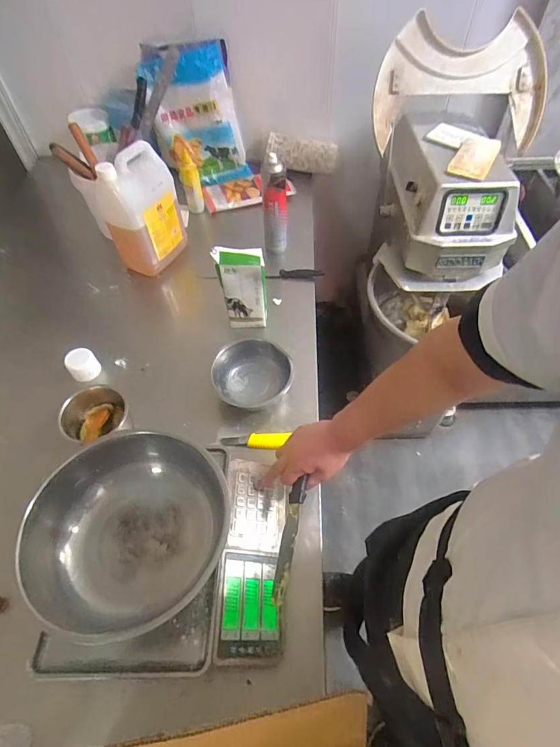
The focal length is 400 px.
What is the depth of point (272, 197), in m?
1.076
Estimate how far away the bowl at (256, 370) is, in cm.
89.0
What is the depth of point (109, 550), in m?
0.523
